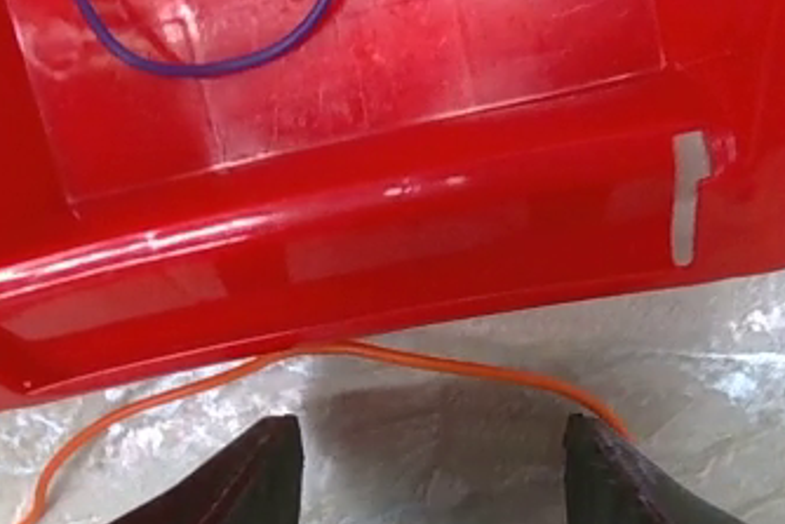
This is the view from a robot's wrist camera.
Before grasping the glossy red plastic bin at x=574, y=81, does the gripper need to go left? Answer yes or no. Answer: No
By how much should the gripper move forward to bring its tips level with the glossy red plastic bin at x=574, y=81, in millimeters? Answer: Approximately 34 mm
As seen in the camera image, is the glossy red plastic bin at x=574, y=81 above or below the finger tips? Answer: Above
